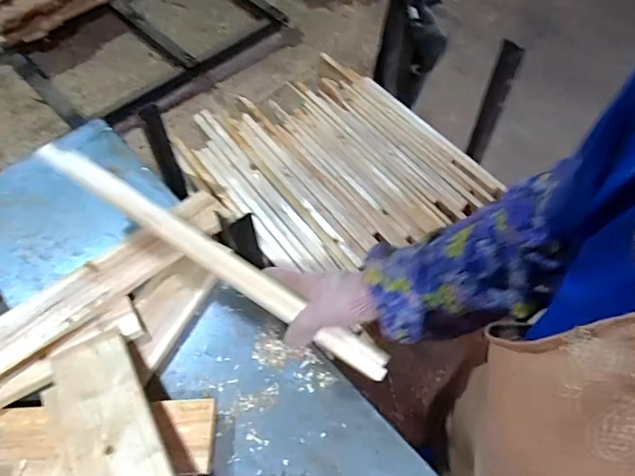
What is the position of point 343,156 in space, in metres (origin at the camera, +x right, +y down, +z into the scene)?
(0.059, -0.183, 1.004)

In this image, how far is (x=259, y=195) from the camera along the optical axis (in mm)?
841

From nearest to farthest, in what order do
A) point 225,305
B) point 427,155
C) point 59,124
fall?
point 225,305
point 427,155
point 59,124

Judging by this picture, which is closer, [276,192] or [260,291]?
[260,291]

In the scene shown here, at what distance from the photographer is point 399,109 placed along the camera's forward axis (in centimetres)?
106.6

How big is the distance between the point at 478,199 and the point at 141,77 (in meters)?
1.595

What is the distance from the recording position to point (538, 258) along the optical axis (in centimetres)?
38.7

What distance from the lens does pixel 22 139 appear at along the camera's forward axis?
168.6 centimetres

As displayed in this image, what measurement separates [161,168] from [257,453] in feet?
1.579

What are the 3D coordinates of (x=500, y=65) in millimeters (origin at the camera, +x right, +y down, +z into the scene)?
(334, -316, 799)

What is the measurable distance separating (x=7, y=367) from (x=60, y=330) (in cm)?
6.5

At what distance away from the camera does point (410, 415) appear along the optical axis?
119.1 centimetres

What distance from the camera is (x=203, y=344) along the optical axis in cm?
61.5

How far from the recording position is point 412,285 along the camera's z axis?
46.7 cm

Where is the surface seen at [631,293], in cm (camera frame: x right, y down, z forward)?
(14.7, 2.6, 20.2)

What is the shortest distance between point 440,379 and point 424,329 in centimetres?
78.7

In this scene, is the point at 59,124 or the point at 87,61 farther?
the point at 87,61

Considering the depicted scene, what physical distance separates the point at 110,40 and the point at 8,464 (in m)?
1.884

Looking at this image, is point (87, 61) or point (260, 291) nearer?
point (260, 291)

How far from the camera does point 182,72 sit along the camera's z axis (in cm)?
181.8

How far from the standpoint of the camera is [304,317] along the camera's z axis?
510mm

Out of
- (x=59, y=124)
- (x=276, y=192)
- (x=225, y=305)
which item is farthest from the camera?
(x=59, y=124)

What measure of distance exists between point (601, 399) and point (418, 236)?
2.241 ft
